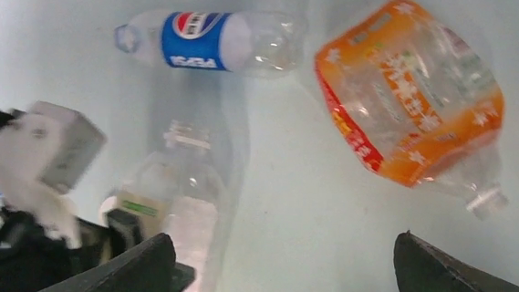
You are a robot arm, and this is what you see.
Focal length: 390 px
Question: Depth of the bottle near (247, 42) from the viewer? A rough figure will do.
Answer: about 15 inches

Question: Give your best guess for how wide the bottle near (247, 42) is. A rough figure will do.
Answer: about 2 inches

